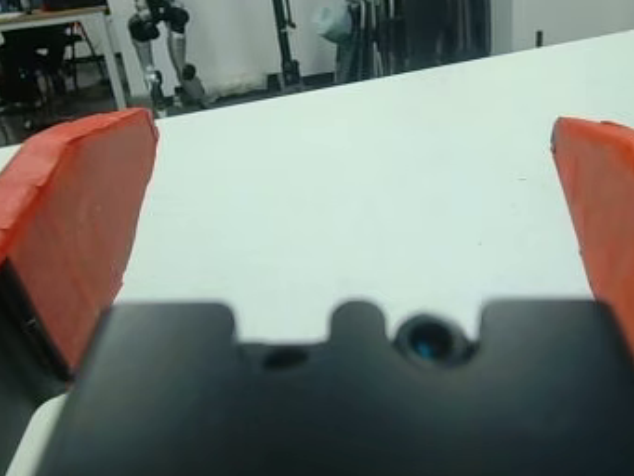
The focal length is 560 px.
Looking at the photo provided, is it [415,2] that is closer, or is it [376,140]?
[376,140]

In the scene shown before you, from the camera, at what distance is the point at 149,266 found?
0.33m

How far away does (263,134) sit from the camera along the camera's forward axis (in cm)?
52.5

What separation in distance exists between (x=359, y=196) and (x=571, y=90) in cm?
32.1

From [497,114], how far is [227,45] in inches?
98.38

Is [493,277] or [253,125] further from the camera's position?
[253,125]

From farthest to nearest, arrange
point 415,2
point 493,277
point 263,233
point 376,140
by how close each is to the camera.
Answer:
point 415,2 > point 376,140 > point 263,233 > point 493,277

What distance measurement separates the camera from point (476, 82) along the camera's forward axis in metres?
0.62

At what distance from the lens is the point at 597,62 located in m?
0.66

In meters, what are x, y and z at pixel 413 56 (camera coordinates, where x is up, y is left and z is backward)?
(0.650, -0.346, -1.935)

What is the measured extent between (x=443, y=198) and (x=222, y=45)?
2.65 m

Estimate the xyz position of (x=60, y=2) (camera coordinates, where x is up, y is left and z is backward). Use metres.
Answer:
(1.217, 1.327, -2.876)

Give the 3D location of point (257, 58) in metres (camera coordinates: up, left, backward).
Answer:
(0.918, 0.306, -2.811)

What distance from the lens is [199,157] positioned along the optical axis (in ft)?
1.58

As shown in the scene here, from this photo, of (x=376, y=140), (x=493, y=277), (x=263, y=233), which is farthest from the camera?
(x=376, y=140)

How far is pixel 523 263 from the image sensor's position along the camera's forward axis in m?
0.29

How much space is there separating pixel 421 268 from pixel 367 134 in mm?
227

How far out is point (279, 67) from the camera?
2833mm

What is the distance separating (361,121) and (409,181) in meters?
0.16

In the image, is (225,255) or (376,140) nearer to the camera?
(225,255)

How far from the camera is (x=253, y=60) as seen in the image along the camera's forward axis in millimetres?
2816

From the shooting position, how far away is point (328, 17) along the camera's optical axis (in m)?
2.52

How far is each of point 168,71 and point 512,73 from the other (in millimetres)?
2109
